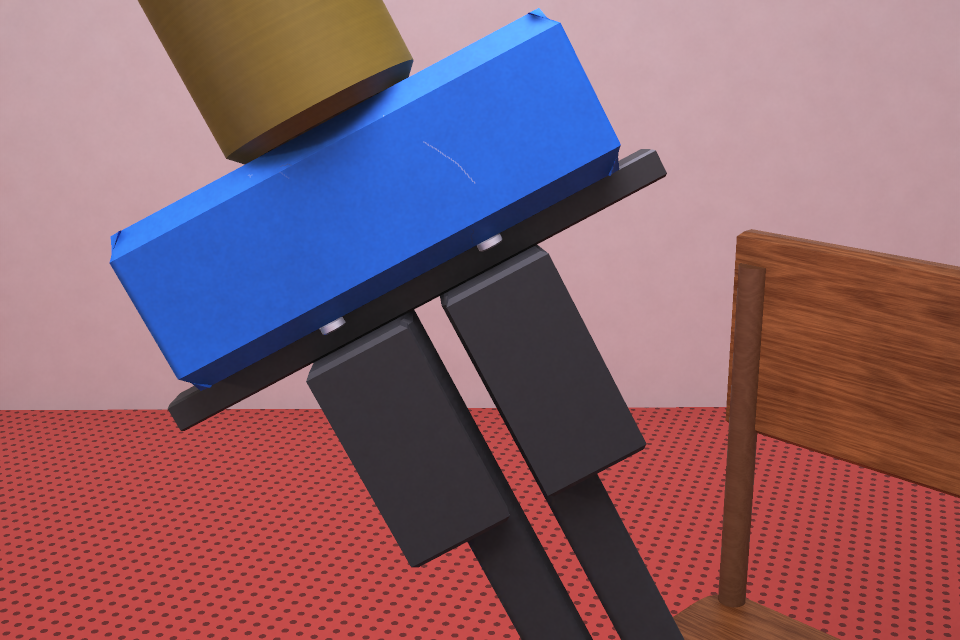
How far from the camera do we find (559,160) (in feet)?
0.69

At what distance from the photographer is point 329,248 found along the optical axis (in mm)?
211

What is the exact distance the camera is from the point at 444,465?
0.22m

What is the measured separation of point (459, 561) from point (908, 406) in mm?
1312

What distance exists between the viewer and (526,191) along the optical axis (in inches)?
8.33

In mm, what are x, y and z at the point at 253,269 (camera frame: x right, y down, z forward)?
(-42, -9, 211)

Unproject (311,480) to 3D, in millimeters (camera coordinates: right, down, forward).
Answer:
(-374, 356, 2516)

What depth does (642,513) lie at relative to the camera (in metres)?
2.35

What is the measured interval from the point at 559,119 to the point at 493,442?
2517mm

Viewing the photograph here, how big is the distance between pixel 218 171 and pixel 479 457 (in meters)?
2.62

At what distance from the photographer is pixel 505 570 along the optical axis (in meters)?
0.23

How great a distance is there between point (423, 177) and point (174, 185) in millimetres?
2656

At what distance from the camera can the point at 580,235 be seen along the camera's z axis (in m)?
2.77

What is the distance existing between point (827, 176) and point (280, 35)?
2685mm

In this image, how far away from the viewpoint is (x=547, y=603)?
0.23 meters

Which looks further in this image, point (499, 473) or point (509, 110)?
point (499, 473)

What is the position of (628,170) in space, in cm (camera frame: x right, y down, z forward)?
(2.9, -2.9, 22.1)

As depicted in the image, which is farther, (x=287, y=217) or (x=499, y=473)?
(x=499, y=473)

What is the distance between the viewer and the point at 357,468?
215mm

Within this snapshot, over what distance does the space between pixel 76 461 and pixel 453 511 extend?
2.60 m

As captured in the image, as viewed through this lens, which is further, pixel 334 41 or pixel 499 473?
pixel 499 473
